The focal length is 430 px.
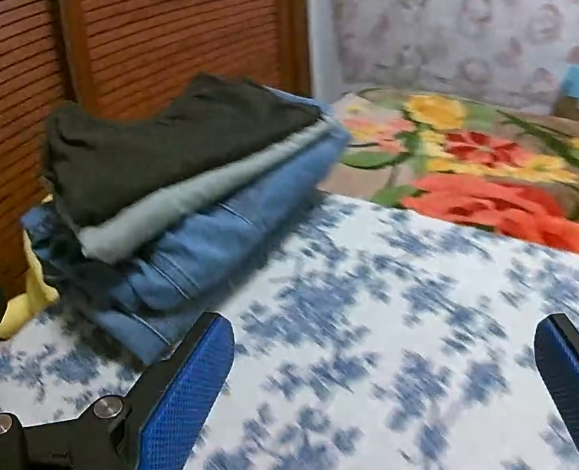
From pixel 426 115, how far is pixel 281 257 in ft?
3.447

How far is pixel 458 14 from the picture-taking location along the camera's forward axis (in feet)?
5.798

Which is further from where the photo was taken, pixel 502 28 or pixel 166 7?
pixel 502 28

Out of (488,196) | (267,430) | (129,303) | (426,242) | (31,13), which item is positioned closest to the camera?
(267,430)

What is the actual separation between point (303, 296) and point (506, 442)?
0.176 metres

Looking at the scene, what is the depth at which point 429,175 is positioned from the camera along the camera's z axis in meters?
0.966

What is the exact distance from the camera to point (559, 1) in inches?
56.90

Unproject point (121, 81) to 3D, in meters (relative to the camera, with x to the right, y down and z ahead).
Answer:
(-0.394, -0.333, 0.896)

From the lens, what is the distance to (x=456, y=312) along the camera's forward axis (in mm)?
288

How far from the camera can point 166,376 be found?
0.096 meters

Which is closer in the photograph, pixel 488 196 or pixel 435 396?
pixel 435 396

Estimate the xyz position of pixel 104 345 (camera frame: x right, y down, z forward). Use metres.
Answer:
(-0.144, 0.084, 0.305)

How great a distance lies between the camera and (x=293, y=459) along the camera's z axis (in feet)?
0.729

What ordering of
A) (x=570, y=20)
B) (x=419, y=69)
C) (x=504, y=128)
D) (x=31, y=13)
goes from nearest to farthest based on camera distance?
(x=31, y=13) → (x=504, y=128) → (x=570, y=20) → (x=419, y=69)

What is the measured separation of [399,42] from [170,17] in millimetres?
1459

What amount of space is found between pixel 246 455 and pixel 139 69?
919mm

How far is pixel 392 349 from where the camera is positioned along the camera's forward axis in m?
0.273

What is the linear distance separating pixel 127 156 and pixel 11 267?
70.3 centimetres

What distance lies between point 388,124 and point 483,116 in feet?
1.021

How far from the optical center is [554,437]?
19.5 centimetres

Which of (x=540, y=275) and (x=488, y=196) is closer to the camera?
(x=540, y=275)

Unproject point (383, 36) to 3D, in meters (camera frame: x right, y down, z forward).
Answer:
(0.457, -1.029, 2.065)

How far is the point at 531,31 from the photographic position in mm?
1598
